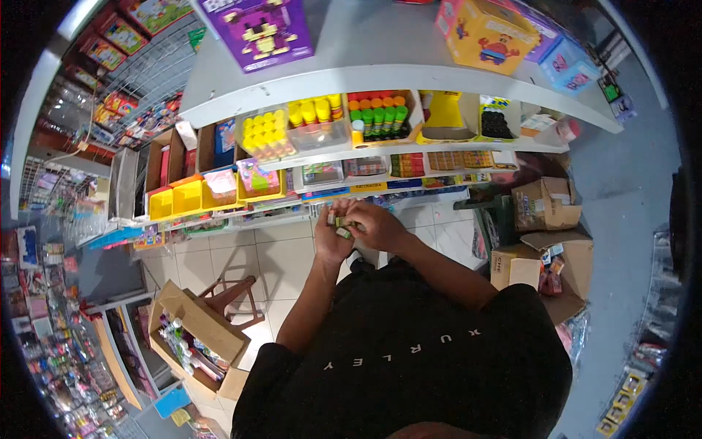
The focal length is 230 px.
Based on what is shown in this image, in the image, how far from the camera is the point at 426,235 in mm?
1398

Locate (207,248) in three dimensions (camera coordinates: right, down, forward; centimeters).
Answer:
(-101.1, 18.3, 145.3)

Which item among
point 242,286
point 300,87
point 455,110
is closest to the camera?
point 300,87

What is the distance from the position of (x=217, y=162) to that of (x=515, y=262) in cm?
121.4

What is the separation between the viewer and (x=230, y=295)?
1.175 m

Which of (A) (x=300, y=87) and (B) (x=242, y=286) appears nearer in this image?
(A) (x=300, y=87)

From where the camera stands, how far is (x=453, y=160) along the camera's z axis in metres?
0.703

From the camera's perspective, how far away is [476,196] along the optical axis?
1222 mm

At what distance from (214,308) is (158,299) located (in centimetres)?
32.2

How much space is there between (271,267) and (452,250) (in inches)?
48.17

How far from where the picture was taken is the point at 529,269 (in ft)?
1.948

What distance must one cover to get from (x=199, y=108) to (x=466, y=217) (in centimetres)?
159.2

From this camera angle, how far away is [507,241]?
921 mm

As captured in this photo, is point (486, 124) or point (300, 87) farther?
point (486, 124)

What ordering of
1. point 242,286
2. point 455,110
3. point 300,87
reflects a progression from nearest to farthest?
point 300,87 < point 455,110 < point 242,286

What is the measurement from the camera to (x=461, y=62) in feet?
0.566

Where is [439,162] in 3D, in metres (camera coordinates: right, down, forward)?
(0.328, -0.210, 0.707)

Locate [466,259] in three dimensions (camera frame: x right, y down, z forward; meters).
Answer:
(0.827, 0.241, 1.345)

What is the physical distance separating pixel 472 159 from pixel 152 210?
1.324 metres

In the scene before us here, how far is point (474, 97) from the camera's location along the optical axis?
0.358 m

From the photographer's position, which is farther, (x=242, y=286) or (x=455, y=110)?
(x=242, y=286)

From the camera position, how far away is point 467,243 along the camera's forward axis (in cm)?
140.9

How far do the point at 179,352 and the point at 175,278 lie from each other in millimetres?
1043
